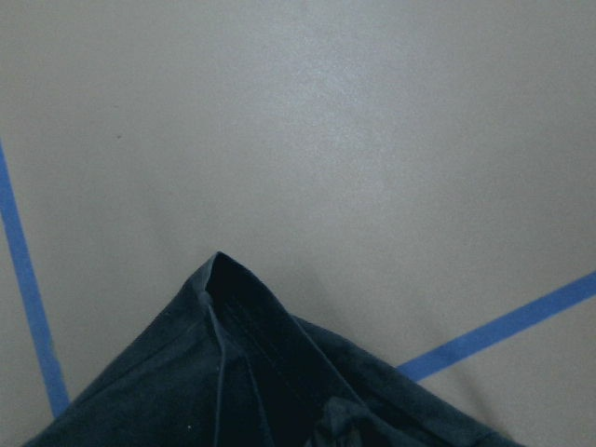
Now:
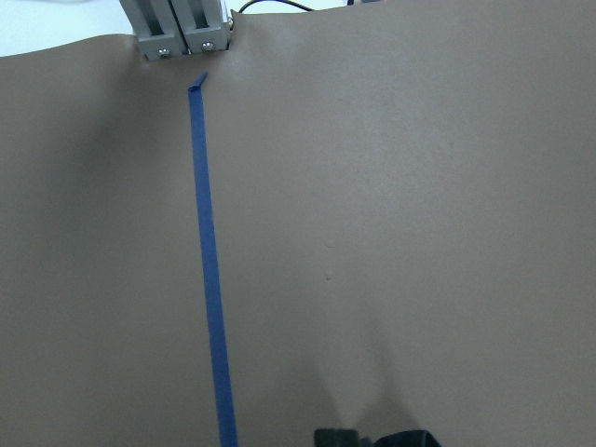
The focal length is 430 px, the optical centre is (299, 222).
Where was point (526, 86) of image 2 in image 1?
out of view
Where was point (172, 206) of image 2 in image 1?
out of view
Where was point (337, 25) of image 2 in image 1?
out of view
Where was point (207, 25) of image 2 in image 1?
out of view
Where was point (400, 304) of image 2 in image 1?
[193, 141]
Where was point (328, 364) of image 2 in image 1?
[125, 218]
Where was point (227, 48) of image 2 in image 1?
out of view
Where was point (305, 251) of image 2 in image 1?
[89, 119]
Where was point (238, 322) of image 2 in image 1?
[28, 205]
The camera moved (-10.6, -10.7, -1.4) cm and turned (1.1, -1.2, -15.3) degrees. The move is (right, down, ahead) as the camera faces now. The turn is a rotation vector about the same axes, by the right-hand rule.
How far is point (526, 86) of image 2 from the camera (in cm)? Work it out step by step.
Match in image 1: out of view, so can't triangulate
Depth ≈ 31.8 cm
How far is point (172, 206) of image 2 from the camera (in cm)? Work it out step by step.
Match in image 1: out of view, so can't triangulate
Depth ≈ 29.2 cm
